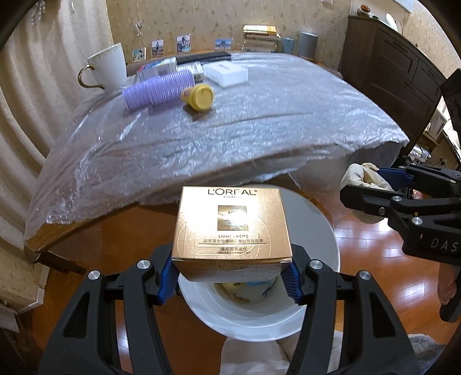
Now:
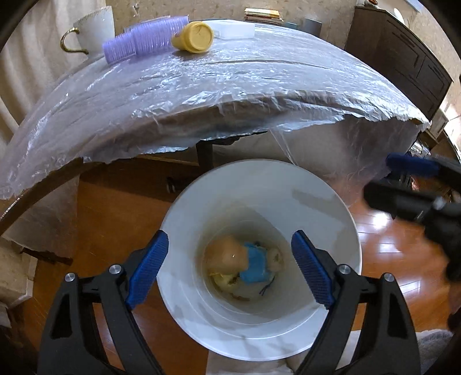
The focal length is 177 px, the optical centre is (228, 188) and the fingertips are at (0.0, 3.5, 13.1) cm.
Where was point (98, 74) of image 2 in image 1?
[123, 120]
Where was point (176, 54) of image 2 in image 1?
[186, 110]
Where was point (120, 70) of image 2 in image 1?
[143, 122]
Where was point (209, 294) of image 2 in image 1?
[217, 294]
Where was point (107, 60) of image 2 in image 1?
[128, 107]
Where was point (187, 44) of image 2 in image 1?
[194, 105]
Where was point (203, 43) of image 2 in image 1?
[206, 103]
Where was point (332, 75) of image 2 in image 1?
[306, 122]
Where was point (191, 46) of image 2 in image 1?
[197, 107]
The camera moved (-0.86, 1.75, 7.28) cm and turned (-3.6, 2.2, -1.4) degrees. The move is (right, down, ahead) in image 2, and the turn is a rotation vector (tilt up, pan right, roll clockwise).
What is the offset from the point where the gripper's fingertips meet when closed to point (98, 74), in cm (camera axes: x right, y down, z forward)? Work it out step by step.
Match in image 1: (123, 120)
Lens distortion: too large to triangulate
Depth: about 13.4 cm
Right of the camera: about -15.6 cm
Down from the camera: about -13.6 cm
Offset = (right, down, depth) - fingertips = (-15.6, -13.6, 13.4) - (0.0, 3.5, 13.1) = (-15.6, -17.1, 0.3) cm
Between the fingers? no
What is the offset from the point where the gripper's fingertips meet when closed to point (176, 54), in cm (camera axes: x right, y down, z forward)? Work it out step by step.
Match in image 1: (186, 110)
Lens distortion: too large to triangulate
Depth: about 13.9 cm
Right of the camera: about -5.4 cm
Down from the camera: about -13.9 cm
Offset = (right, down, depth) - fingertips = (-5.4, -13.9, 13.9) - (0.0, 3.5, 13.1) = (-5.4, -17.4, 0.8) cm
Between the fingers? no
